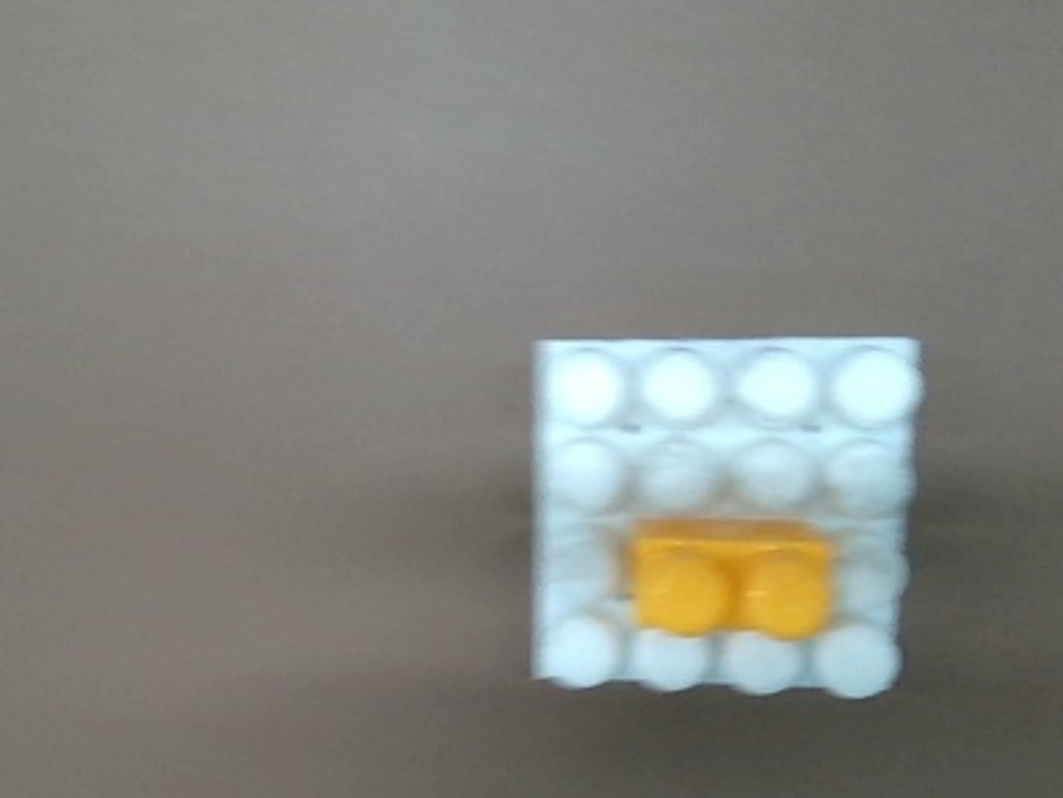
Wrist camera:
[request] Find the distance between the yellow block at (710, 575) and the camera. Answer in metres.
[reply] 0.340m.
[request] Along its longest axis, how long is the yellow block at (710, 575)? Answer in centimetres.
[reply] About 6.1cm.
